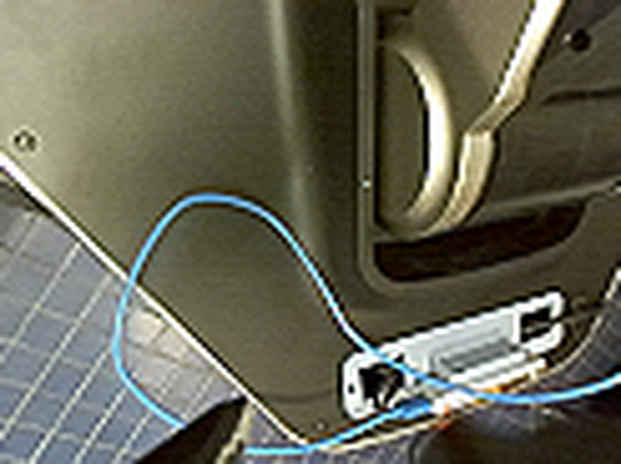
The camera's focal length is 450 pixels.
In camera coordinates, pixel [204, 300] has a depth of twenty-seven centimetres.
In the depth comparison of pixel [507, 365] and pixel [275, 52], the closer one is pixel [275, 52].
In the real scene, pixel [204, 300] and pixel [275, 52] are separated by fifteen centimetres, point to point.
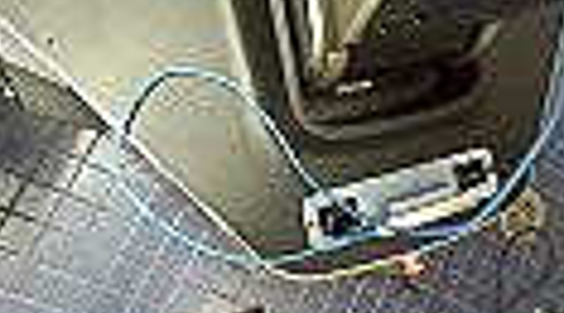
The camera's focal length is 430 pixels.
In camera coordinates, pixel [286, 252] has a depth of thirty-nine centimetres.
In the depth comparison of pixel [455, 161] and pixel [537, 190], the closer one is pixel [455, 161].
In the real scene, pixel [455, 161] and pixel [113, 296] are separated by fifty-four centimetres, point to point.
